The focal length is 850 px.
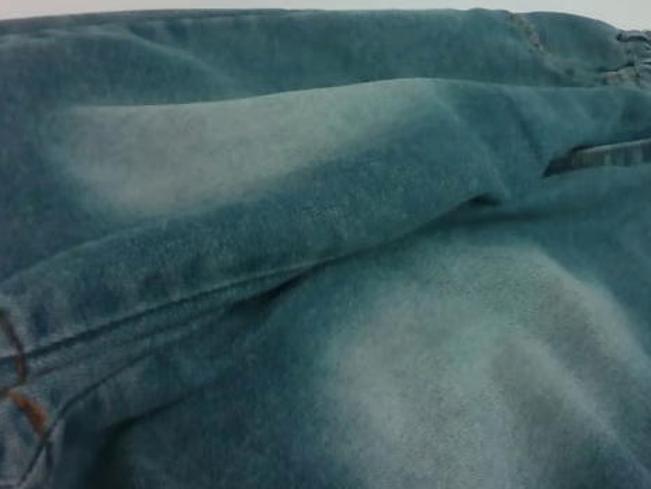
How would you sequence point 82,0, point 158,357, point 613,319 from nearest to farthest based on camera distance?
point 158,357 < point 613,319 < point 82,0

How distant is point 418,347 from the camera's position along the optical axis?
28.6 cm

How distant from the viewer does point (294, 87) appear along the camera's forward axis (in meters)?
0.389

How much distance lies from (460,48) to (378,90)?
0.453 feet

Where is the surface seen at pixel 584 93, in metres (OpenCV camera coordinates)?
(0.123, -0.072, 0.401)

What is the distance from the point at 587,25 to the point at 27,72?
0.335m

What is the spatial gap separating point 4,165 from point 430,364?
0.494 feet

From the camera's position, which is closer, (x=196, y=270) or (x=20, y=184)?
(x=196, y=270)

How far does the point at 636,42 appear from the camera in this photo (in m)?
0.516

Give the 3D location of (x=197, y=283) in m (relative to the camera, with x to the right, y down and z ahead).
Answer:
(-0.032, 0.010, 0.214)

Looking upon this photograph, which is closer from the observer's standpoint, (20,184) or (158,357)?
(158,357)

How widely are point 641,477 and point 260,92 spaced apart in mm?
215

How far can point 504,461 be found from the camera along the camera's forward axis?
264 mm

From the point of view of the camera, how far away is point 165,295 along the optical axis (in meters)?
0.207

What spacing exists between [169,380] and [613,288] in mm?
207

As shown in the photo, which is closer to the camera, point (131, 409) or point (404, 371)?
point (131, 409)

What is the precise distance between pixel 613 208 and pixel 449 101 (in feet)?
0.336

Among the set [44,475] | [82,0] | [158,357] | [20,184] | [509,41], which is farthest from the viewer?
[509,41]

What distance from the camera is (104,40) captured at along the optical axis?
1.116ft

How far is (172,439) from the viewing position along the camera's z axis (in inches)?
8.72

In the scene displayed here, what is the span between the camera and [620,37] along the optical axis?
512 millimetres

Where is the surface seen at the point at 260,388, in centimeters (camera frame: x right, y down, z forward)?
(-1.8, 4.1, 24.5)

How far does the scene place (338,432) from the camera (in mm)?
248
